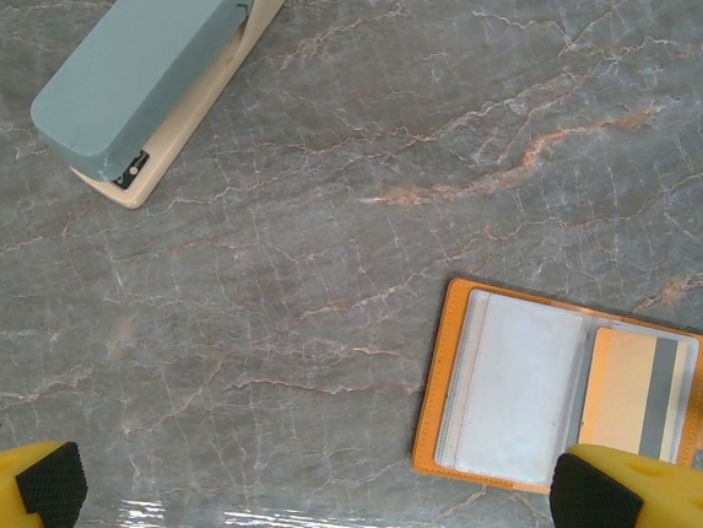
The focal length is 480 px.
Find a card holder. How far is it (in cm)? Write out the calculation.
Location: (504, 408)
Edges: (545, 492), (585, 308)
Apparent size = sqrt((585 - 545)^2 + (492 - 308)^2) = 188 px
Physical size ≈ 10.2 cm
Distance = focal length * physical size / apparent size = 480 * 10.2 / 188 = 26.0 cm
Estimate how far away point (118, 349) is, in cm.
24.4
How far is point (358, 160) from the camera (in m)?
0.256
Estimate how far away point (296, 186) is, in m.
0.253
